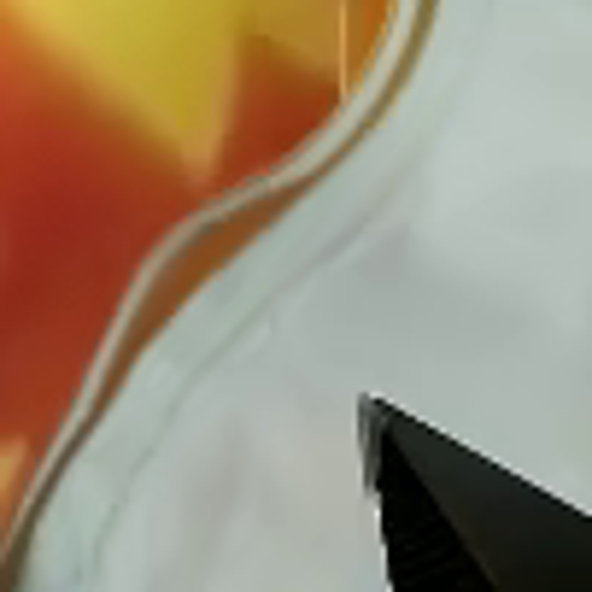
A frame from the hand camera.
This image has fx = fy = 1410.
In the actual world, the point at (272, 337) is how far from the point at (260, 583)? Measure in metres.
0.049
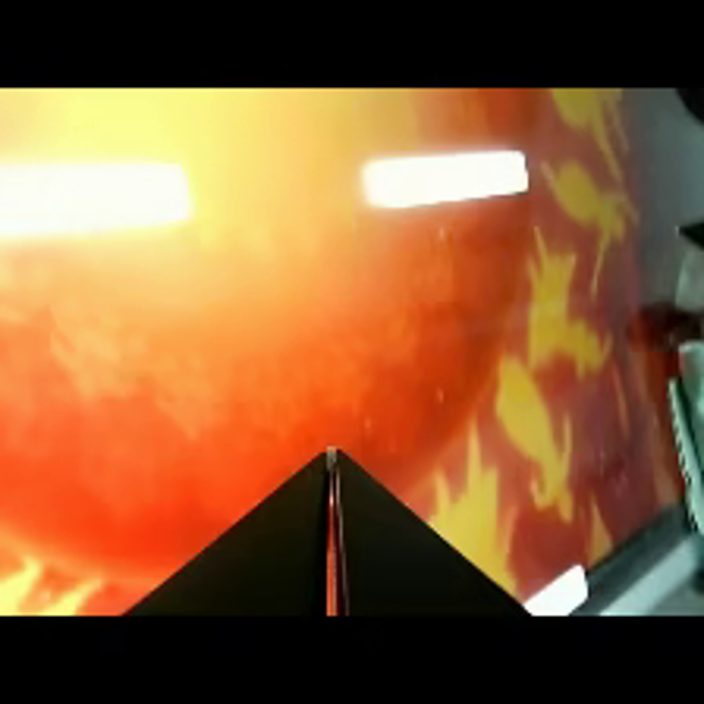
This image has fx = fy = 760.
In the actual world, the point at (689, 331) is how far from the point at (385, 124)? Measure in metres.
0.493
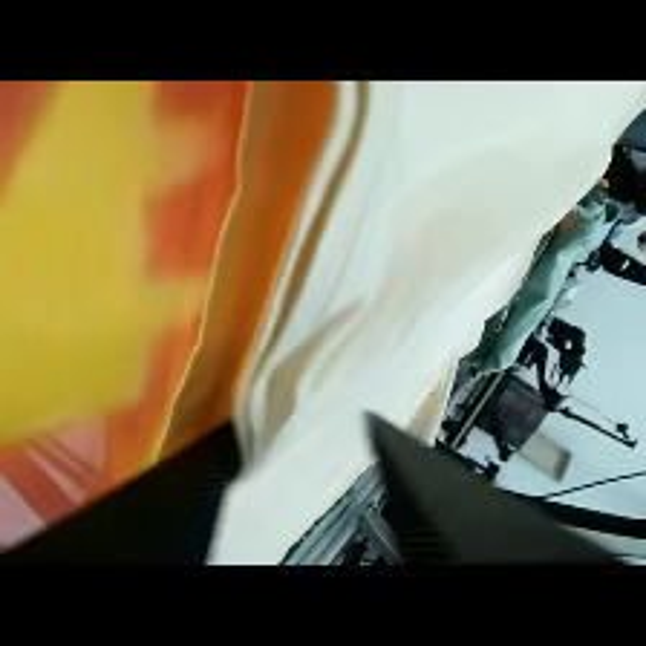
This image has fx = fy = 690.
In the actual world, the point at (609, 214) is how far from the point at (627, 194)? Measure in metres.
0.038
